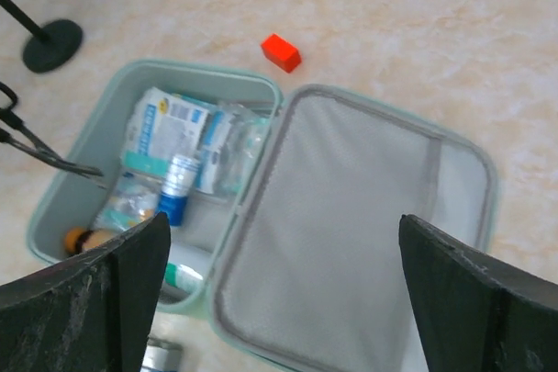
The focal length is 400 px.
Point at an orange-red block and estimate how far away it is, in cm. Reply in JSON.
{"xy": [279, 50], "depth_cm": 51.3}
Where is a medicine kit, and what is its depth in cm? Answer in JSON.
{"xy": [301, 294], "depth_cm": 33.2}
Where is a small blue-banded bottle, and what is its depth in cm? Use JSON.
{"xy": [163, 354], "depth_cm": 37.4}
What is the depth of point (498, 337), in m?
0.078
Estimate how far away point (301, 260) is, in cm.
34.0
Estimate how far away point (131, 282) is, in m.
0.110
